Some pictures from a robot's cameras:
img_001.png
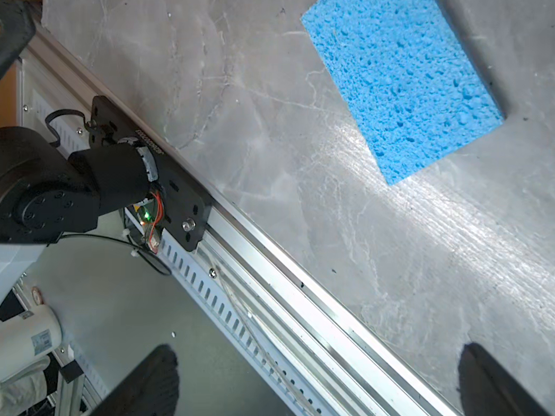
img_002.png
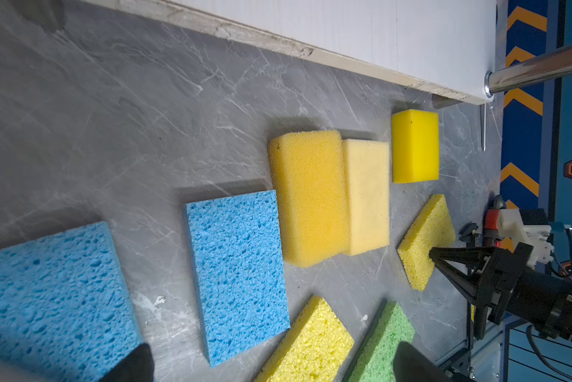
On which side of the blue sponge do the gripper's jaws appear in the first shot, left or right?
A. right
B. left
B
